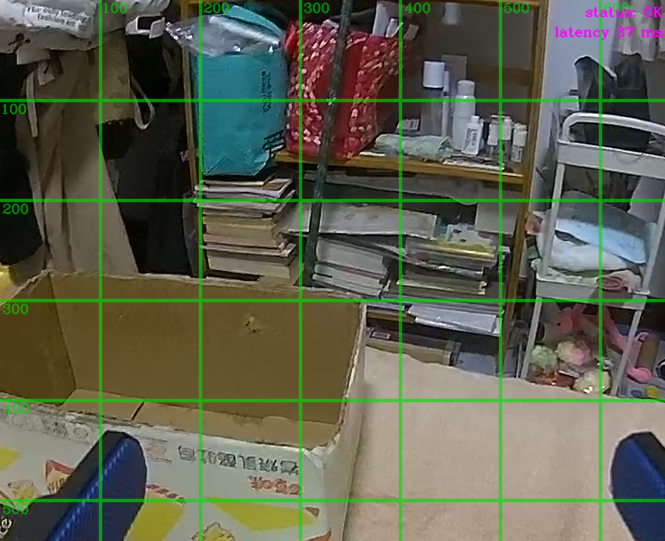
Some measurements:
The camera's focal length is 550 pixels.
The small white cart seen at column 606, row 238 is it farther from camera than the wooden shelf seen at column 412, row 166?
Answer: No
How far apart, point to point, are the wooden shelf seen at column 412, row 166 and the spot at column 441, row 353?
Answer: 40.4cm
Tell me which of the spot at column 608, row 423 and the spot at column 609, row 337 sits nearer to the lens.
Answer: The spot at column 608, row 423
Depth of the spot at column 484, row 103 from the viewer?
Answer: 112.6cm
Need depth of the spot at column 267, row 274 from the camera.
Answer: 118.1cm
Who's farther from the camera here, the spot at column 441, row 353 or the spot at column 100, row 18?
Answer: The spot at column 441, row 353
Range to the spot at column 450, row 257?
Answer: 107.7cm
